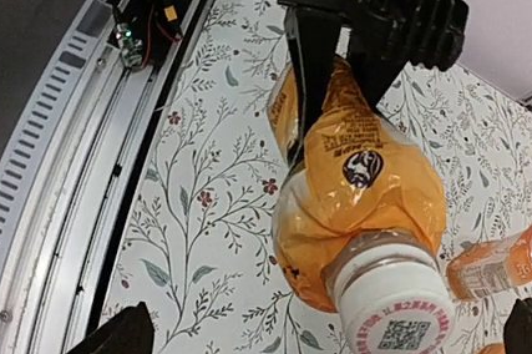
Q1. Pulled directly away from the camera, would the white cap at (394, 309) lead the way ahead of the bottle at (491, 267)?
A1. No

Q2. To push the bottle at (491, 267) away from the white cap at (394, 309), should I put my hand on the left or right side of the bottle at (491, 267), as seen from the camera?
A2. Left

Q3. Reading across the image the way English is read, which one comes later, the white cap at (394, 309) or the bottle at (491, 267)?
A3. The bottle

